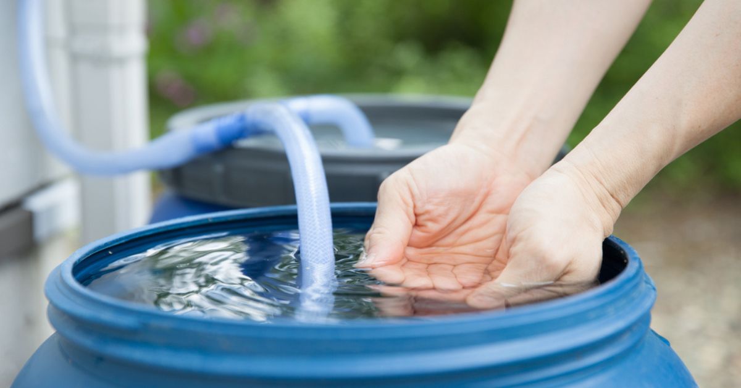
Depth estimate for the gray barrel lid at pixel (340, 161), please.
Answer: Approximately 46.9 in
